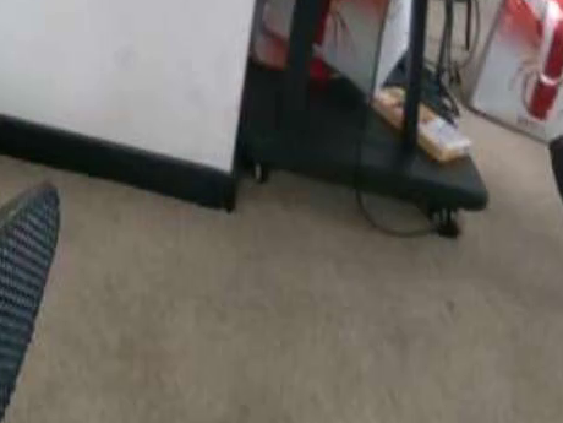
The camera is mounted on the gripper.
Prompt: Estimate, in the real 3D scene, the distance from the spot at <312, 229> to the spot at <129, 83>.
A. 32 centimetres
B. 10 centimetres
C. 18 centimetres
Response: A. 32 centimetres

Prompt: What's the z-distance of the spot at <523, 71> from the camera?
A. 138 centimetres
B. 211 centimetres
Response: A. 138 centimetres

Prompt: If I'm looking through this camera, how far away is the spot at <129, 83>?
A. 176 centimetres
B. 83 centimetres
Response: B. 83 centimetres

